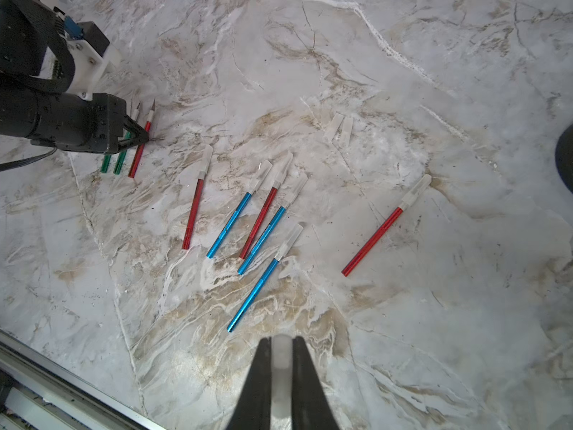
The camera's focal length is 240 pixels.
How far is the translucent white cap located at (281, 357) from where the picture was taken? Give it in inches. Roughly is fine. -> The camera is 3 in from the translucent white cap located at (281, 357).
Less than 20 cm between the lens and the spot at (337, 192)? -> No
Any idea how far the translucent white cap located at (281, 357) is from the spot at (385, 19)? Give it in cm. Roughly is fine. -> 45 cm
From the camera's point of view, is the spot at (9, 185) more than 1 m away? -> No
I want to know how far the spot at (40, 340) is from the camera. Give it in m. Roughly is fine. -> Estimated at 0.34 m.
